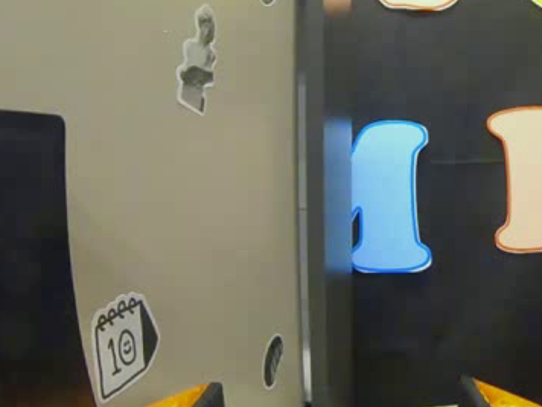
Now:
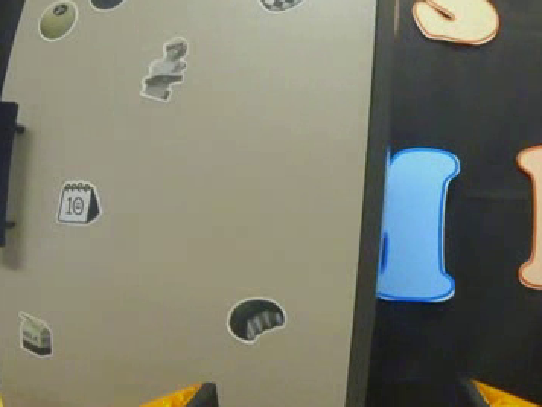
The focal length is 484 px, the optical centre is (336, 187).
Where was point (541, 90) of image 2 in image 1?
[508, 52]
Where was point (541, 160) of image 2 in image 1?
[511, 123]
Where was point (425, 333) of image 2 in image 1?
[404, 302]
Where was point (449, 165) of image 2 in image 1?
[417, 135]
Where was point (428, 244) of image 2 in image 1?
[401, 215]
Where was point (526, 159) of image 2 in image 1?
[495, 123]
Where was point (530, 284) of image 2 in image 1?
[507, 248]
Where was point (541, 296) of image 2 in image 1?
[518, 260]
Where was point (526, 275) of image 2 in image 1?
[502, 239]
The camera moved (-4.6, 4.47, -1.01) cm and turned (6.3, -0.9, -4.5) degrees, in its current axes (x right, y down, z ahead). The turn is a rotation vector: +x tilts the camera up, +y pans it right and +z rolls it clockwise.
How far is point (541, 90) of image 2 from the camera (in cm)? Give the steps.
Match in image 1: (508, 52)
Lens distortion: too large to triangulate
Depth ≈ 84.1 cm
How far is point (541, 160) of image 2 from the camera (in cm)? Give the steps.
Match in image 1: (511, 123)
Lens distortion: too large to triangulate
Depth ≈ 82.9 cm
